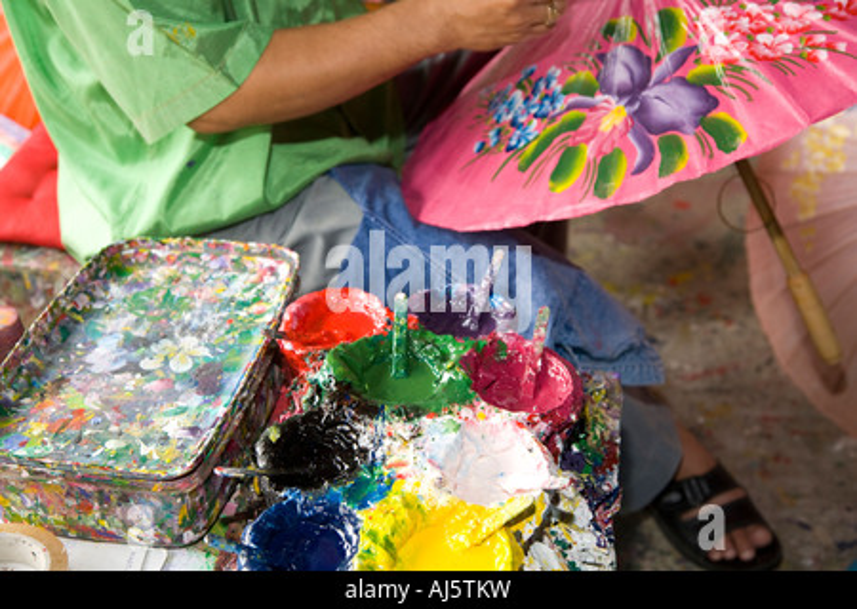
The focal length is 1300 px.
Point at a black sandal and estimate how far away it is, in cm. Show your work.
Pixel: (694, 526)
Opposite edges: (663, 491), (779, 562)
Size in pixels = √((779 - 663)² + (562 - 491)²) = 136 px
Physical size ≈ 14.9 cm
Depth = focal length × physical size / size in pixels = 1300 × 14.9 / 136 = 142.4 cm
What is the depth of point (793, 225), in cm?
140.3
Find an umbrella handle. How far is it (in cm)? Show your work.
Pixel: (795, 273)
Opposite edges: (741, 160), (837, 364)
Size in pixels = √((837 - 741)² + (364 - 160)²) = 225 px
Physical size ≈ 22.0 cm
Depth = focal length × physical size / size in pixels = 1300 × 22.0 / 225 = 127.1 cm
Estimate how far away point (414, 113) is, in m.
1.414
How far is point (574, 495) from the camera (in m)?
0.946
